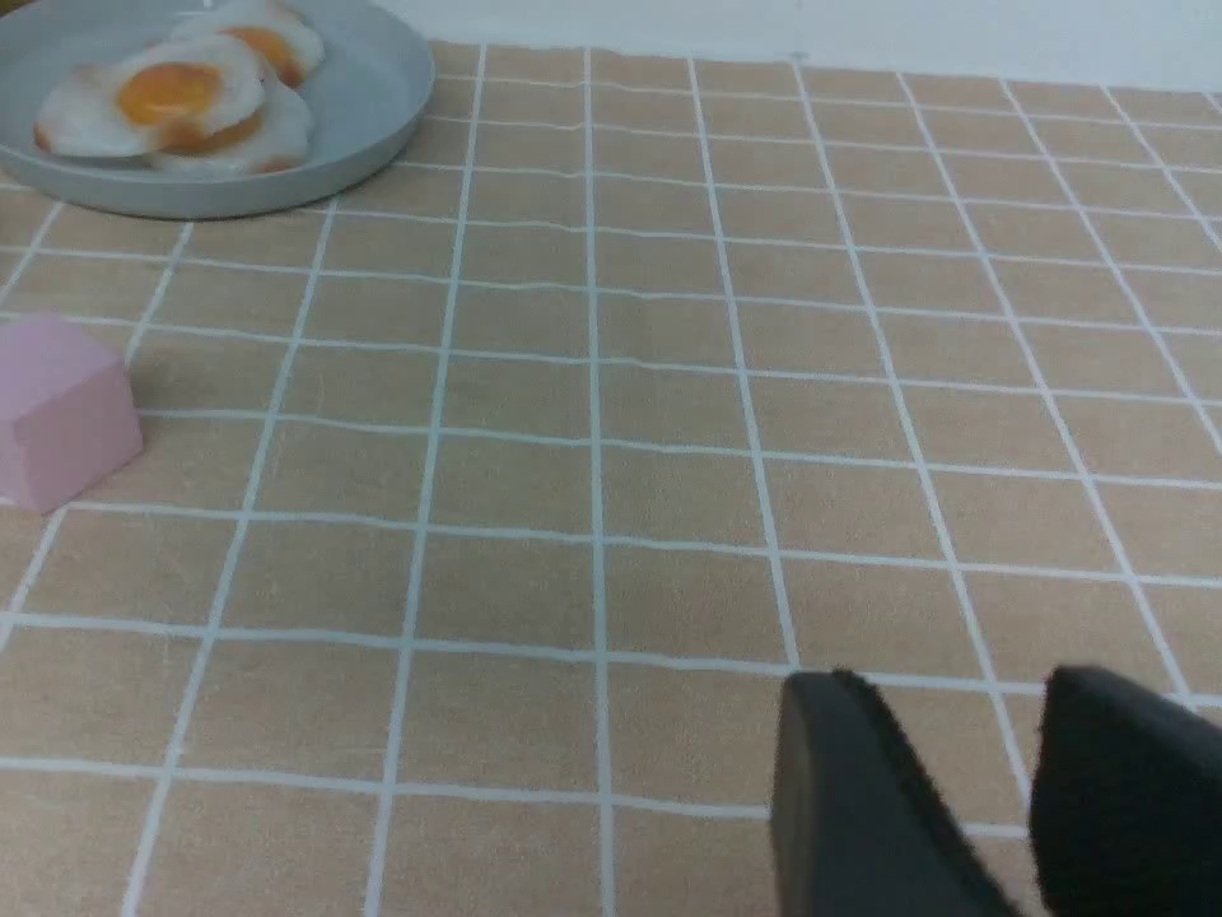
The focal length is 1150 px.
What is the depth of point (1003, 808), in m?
0.257
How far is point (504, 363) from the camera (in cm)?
36.5
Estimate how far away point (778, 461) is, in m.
0.337
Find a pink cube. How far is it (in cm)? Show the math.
Pixel: (36, 399)
Edge pixels: (2, 329), (83, 491)
Apparent size = √((83 - 2)² + (491 - 329)²) = 181 px
Real size ≈ 4.7 cm
Distance = focal length · real size / apparent size = 1150 · 4.7 / 181 = 29.9 cm
